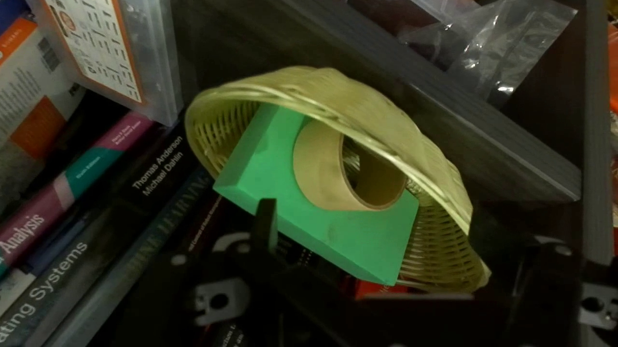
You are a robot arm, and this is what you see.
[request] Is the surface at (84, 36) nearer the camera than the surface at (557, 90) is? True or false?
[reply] true
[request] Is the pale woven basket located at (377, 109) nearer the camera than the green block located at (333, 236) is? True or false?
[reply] true
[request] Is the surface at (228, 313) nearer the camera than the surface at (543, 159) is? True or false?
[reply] true
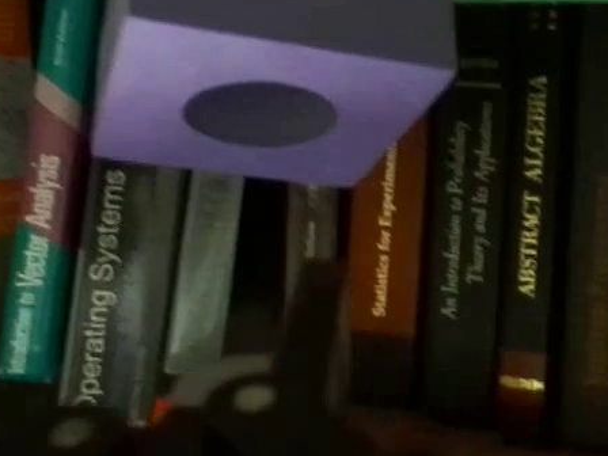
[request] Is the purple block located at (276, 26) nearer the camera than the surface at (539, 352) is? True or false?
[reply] true
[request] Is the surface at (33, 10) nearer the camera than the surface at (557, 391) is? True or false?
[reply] false
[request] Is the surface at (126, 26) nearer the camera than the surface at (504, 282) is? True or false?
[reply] true
